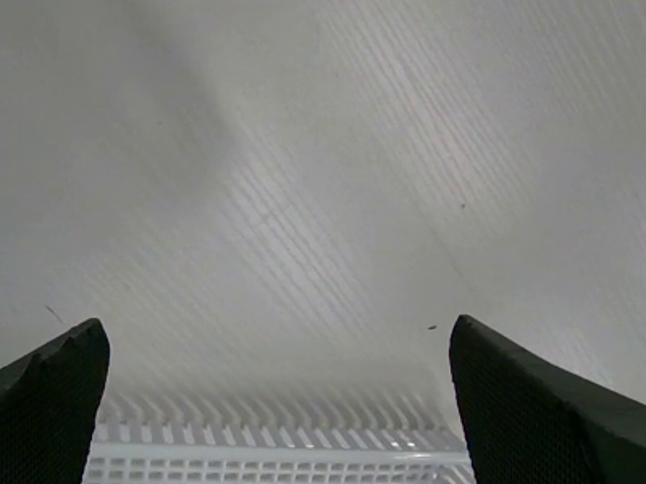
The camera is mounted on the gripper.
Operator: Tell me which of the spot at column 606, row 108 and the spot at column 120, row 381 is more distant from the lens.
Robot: From the camera's viewpoint, the farther of the spot at column 606, row 108 and the spot at column 120, row 381 is the spot at column 606, row 108.
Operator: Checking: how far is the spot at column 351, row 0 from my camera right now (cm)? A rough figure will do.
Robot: The spot at column 351, row 0 is at a depth of 27 centimetres.
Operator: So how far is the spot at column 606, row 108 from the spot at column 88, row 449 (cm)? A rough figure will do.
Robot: Going straight from the spot at column 606, row 108 to the spot at column 88, row 449 covers 30 centimetres.
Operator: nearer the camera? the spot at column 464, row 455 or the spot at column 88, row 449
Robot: In this photo, of the spot at column 464, row 455 and the spot at column 88, row 449, the one closer to the camera is the spot at column 88, row 449.
